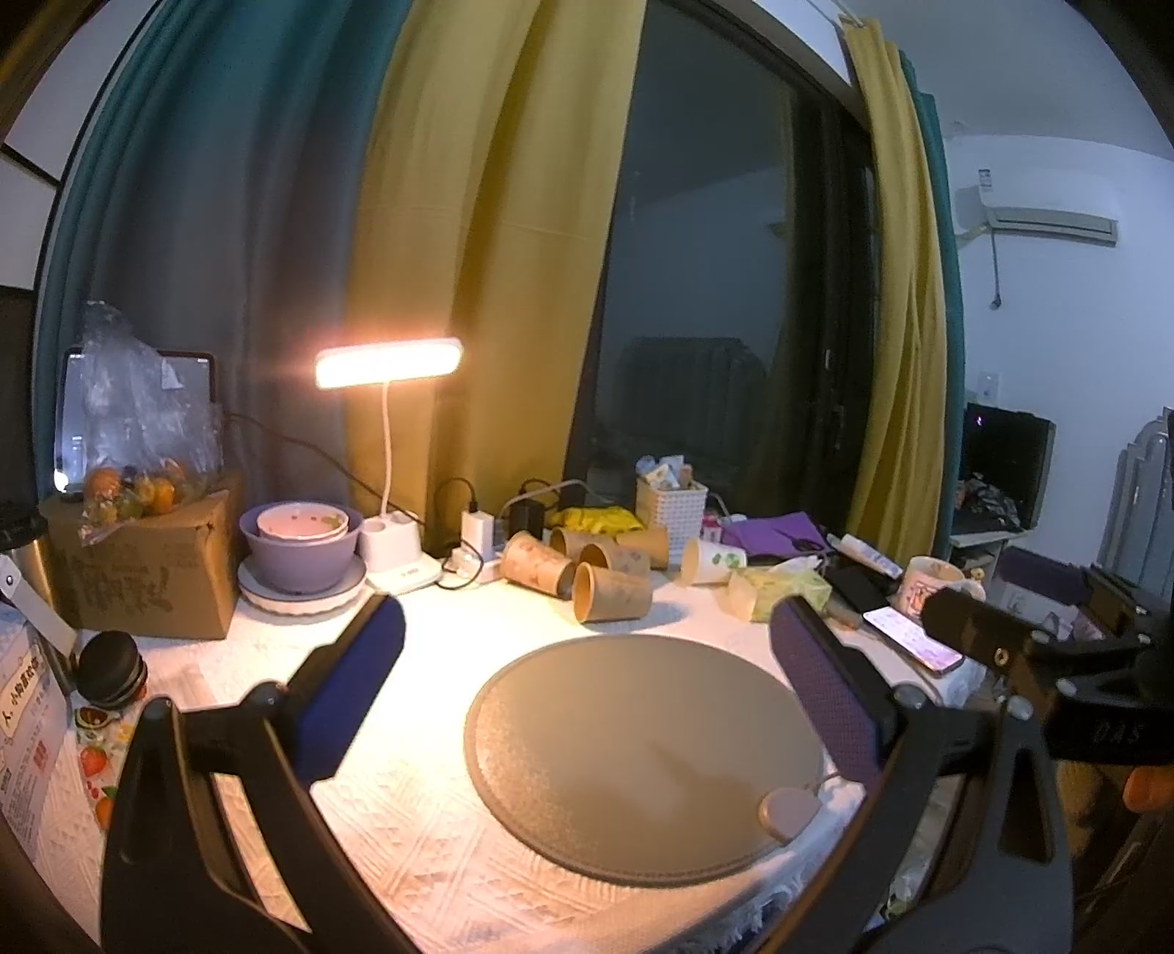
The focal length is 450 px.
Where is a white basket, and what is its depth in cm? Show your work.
Position in the image: (679, 511)
Edges: (642, 520), (701, 524)
Size in pixels = √((701 − 642)² + (524 − 520)²) = 59 px
Actual size ≈ 10.1 cm
Distance = focal length × actual size / size in pixels = 450 × 10.1 / 59 = 77.0 cm
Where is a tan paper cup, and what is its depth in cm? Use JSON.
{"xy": [605, 594], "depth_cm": 49.8}
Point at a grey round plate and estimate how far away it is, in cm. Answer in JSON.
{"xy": [629, 756], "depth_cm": 30.6}
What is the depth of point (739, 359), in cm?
108.3
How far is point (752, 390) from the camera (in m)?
1.139
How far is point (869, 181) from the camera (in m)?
0.988
